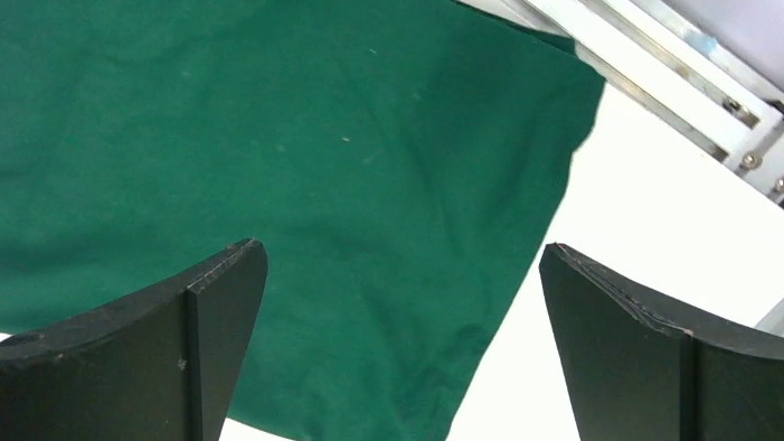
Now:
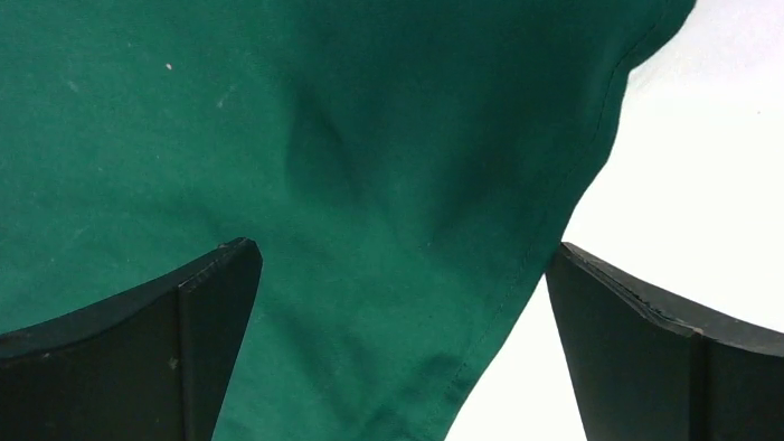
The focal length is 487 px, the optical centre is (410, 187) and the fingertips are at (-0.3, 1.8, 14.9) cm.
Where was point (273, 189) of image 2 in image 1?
[376, 209]
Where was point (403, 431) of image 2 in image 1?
[442, 381]
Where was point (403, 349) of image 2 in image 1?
[446, 321]
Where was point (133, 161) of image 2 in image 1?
[292, 197]
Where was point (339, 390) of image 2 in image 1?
[402, 353]
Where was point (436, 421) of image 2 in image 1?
[466, 370]
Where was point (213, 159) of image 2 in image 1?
[345, 195]
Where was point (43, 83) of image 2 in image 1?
[262, 147]
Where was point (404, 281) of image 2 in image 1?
[449, 267]
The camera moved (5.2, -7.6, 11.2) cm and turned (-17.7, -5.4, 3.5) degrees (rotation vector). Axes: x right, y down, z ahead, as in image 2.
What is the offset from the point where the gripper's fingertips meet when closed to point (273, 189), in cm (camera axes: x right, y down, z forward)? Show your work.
Same point in image 1: (376, 209)
Lens distortion: small
Without the rotation = (376, 209) rotated by (17.7, 5.4, -3.5) degrees = (419, 56)
Disparity in x = 419 - 273 = 146 px
Pixels from centre = 419 - 410 = 9 px
Depth = (focal length * move right - pixels from centre * move ahead) / disparity = (487 * 5.2 - 9 * 11.2) / 146 = (2532.4 - 100.8) / 146 = 2431.6 / 146 = 16.7 cm
Right of the camera = (x - centre x) * depth / focal length = (273 - 410) * 16.7 / 487 = -4.7 cm
Down from the camera = (y - centre y) * depth / focal length = (189 - 187) * 16.7 / 487 = 0.1 cm
From the fingertips = (right, down, depth) - fingertips = (-4.7, 0.1, 16.7) - (-0.3, 1.8, 14.9) = (-4.4, -1.7, 1.8) cm
Would the fingertips close on that exact spot? no
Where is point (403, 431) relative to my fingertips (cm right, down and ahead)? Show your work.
Same point in image 1: (442, 381)
Lens distortion: small
Without the rotation = (442, 381) rotated by (17.7, 5.4, -3.5) degrees = (492, 219)
Disparity in y = 219 - 431 = -212 px
Pixels from centre = 219 - 187 = 32 px
Depth = (focal length * move down - pixels from centre * move ahead) / disparity = (487 * (-7.6) - 32 * 11.2) / (-212) = (-3701.2 - 358.4) / (-212) = -4059.6 / (-212) = 19.1 cm
Right of the camera = (x - centre x) * depth / focal length = (403 - 410) * 19.1 / 487 = -0.3 cm
Down from the camera = (y - centre y) * depth / focal length = (431 - 187) * 19.1 / 487 = 9.6 cm
From the fingertips = (right, down, depth) - fingertips = (-0.3, 9.6, 19.1) - (-0.3, 1.8, 14.9) = (0.0, 7.8, 4.2) cm
Would the fingertips close on that exact spot? no
